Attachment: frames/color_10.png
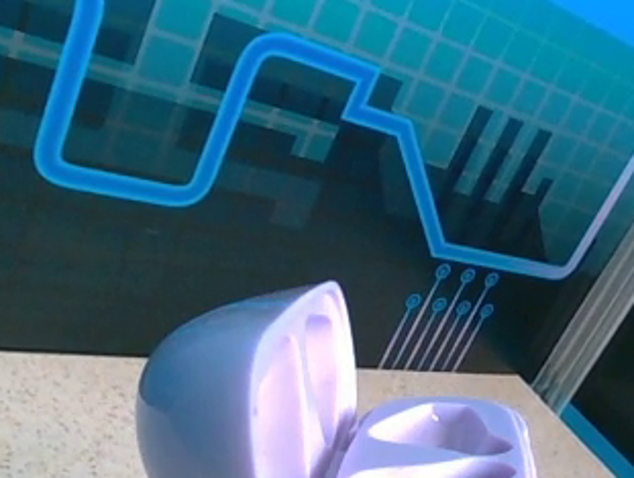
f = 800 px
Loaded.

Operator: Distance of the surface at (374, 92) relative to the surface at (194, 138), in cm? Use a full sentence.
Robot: The surface at (194, 138) and the surface at (374, 92) sit about 15.3 cm from each other.
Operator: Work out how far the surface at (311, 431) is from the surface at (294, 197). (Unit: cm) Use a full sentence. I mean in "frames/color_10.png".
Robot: The direct distance between the surface at (311, 431) and the surface at (294, 197) works out to 60.3 cm.
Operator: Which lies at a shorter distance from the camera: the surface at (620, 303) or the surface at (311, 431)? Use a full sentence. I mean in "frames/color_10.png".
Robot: The nearer to the camera, of the surface at (620, 303) and the surface at (311, 431), is the surface at (311, 431).
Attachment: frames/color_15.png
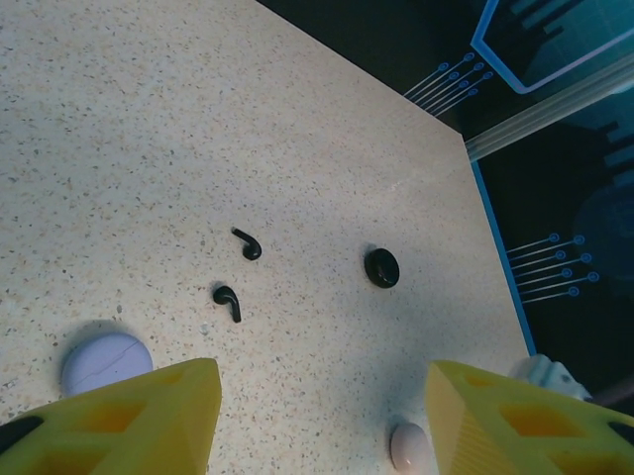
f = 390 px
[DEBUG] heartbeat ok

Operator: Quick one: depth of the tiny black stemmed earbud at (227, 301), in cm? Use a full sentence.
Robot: The camera sees the tiny black stemmed earbud at (227, 301) at a depth of 30.8 cm.
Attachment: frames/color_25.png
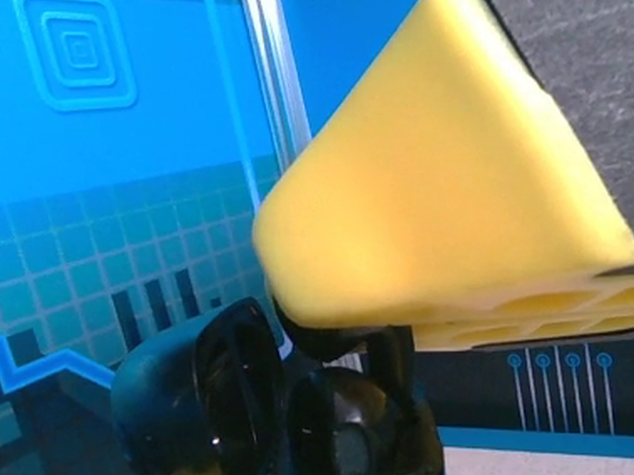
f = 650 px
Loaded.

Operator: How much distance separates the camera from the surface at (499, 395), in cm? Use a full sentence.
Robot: The surface at (499, 395) sits 82.0 cm from the camera.
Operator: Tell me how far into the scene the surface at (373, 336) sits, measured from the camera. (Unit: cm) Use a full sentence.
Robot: The surface at (373, 336) appears at a camera distance of 7.6 cm.
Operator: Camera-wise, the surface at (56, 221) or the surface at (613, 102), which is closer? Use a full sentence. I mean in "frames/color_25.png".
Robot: Of the two, the surface at (56, 221) and the surface at (613, 102), the one nearest the camera is the surface at (613, 102).
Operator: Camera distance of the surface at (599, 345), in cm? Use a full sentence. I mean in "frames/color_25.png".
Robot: The distance between the lens and the surface at (599, 345) is 73.2 cm.
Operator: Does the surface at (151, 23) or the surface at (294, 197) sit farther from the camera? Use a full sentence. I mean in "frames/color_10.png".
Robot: Of the surface at (151, 23) and the surface at (294, 197), the one sitting further away is the surface at (294, 197).
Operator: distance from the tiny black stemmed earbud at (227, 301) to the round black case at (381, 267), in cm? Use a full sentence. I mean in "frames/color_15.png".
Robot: The distance from the tiny black stemmed earbud at (227, 301) to the round black case at (381, 267) is 20.6 cm.
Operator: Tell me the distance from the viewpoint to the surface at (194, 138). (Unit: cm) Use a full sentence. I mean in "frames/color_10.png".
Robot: The estimated depth of the surface at (194, 138) from the camera is 61.3 cm.
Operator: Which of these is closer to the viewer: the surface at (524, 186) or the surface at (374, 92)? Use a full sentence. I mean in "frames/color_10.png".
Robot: In the depth comparison of the surface at (524, 186) and the surface at (374, 92), the closer one is the surface at (374, 92).
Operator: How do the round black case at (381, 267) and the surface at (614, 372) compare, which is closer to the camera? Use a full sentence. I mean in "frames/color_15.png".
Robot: Between the round black case at (381, 267) and the surface at (614, 372), the one that comes first in depth is the round black case at (381, 267).
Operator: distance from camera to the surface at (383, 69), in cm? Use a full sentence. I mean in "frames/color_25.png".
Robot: Looking through the camera, the surface at (383, 69) is about 6.8 cm away.
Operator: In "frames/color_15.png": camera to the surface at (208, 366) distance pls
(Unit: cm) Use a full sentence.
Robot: The camera's distance to the surface at (208, 366) comes out to 8.3 cm.
